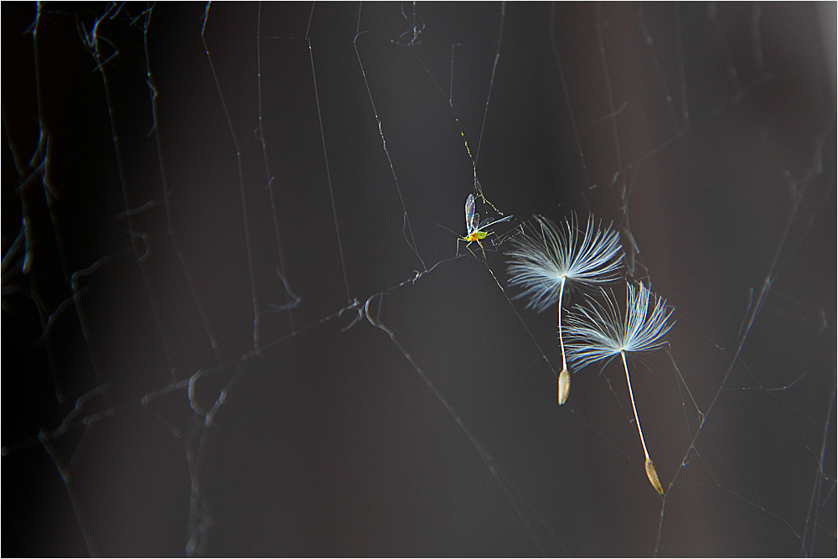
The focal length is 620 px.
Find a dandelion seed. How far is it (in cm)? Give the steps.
Position in the image: (620, 340)
Edge pixels: (608, 297), (659, 493)
Span in pixels = sqrt((659 - 608)^2 + (493 - 297)^2) = 203 px
Real span: about 1.7 cm
Depth = focal length * real span / span in pixels = 620 * 1.7 / 203 = 5.2 cm
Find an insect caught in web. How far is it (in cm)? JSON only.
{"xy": [477, 226], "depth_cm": 5.0}
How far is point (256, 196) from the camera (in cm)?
4.6
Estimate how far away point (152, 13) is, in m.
0.04
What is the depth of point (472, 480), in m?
0.05
